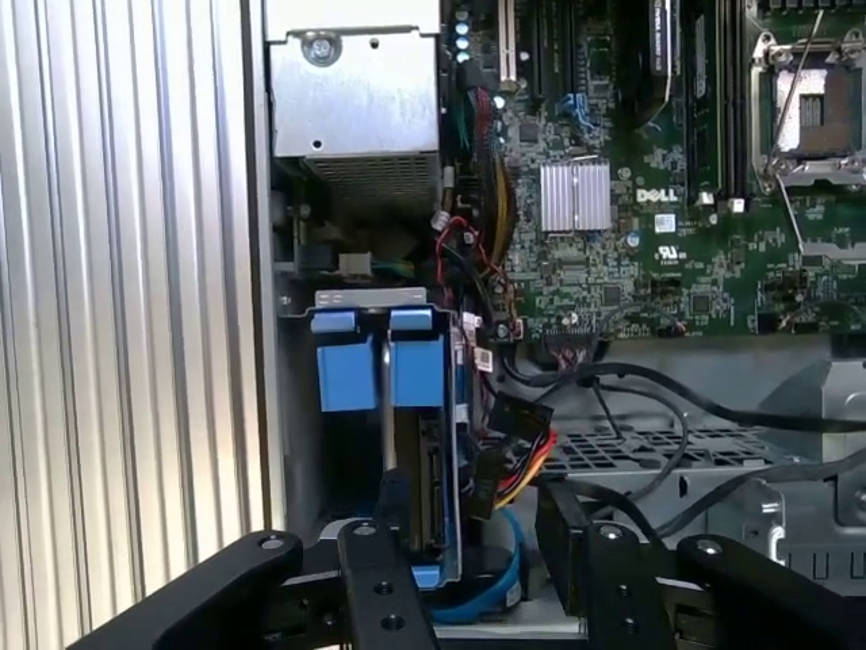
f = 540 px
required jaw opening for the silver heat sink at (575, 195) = 4 centimeters
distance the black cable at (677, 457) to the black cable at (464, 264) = 15 centimeters
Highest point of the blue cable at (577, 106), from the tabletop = 3 centimeters
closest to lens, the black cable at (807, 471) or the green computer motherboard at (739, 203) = The black cable
